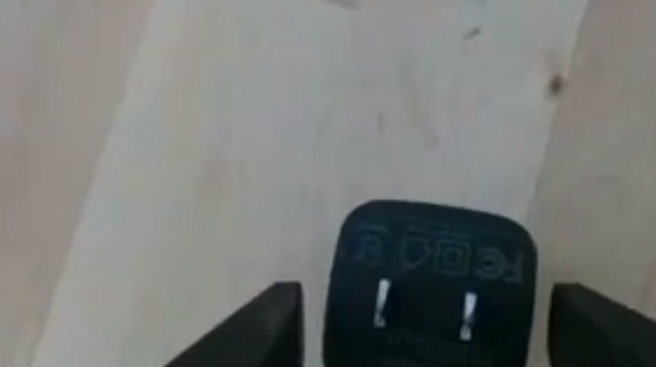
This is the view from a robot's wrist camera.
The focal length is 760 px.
Relative to the camera, the surface at [264, 29] sits at a depth of 0.167 m.
From where the picture was taken, the surface at [29, 196] is about 0.169 m away.
The depth of the surface at [68, 52] is 0.173 m.
Looking through the camera, the surface at [438, 293] is about 0.108 m away.
The distance from the camera to the surface at [433, 235] is 0.111 m.
The estimated distance from the surface at [29, 196] to the surface at [315, 140] is 0.065 m.
The surface at [315, 140] lies at roughly 0.161 m from the camera.
